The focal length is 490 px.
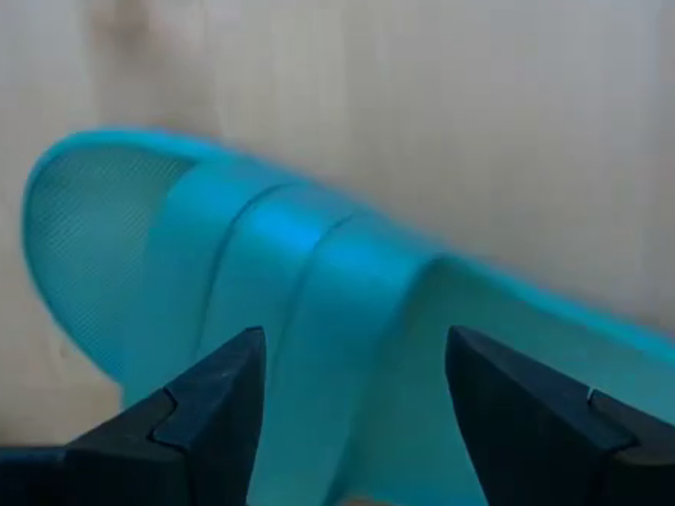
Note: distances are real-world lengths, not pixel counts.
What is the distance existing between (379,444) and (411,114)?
0.110m

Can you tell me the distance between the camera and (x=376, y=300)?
0.433ft

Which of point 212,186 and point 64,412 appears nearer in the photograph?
point 212,186

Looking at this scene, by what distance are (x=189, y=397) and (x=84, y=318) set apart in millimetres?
128

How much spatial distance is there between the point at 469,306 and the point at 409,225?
0.032m

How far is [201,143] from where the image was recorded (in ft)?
0.526

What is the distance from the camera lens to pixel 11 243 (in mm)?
174

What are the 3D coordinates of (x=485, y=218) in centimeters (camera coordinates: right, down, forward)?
(4.8, -1.1, 16.4)

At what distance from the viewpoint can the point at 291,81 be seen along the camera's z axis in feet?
0.519

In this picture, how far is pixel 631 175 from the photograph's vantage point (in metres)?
0.158

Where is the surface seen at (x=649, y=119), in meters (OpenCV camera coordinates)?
(0.093, -0.040, 0.155)

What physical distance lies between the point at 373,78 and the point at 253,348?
0.337ft

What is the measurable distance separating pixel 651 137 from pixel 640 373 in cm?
7.3

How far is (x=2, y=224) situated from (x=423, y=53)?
0.160 metres

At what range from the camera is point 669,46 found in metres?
0.151

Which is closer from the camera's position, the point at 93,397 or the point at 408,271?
the point at 408,271

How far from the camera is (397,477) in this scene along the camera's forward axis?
0.172 meters

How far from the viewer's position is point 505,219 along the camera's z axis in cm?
16.3

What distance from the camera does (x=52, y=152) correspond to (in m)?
0.163

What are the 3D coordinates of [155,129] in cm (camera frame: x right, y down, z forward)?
(-6.2, -4.2, 16.2)
